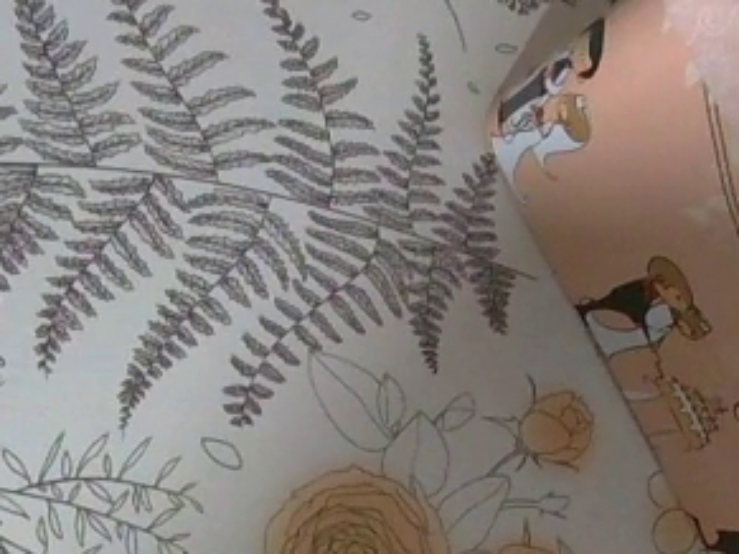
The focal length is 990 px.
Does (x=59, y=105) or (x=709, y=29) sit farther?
(x=59, y=105)

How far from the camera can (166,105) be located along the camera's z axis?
0.208 metres

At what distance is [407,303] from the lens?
8.60 inches

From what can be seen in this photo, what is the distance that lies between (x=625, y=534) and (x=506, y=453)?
0.117 ft

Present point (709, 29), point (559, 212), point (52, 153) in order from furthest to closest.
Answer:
point (559, 212) → point (52, 153) → point (709, 29)

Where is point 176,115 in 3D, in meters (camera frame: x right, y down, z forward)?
(-0.040, -0.034, 0.208)

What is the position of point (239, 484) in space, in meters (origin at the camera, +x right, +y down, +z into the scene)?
(-0.026, 0.041, 0.197)

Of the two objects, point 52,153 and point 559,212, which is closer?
point 52,153

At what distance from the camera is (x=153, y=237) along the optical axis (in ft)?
0.659

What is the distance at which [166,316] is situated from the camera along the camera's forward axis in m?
0.199

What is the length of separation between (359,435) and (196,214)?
57 millimetres

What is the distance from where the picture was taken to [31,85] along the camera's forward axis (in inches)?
7.81

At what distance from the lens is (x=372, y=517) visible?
205 mm

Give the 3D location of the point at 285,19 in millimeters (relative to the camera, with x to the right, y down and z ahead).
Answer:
(-19, -57, 222)

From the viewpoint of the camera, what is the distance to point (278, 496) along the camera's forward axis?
199 millimetres

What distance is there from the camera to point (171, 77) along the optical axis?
0.688ft

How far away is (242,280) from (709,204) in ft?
0.305

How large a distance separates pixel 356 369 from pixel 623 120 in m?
0.074

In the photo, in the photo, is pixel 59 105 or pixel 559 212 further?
pixel 559 212

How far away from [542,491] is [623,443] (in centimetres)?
2.5

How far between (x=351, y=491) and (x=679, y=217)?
0.086m

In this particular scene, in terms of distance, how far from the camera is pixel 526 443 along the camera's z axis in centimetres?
22.2

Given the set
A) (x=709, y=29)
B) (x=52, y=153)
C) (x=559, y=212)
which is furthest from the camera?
(x=559, y=212)
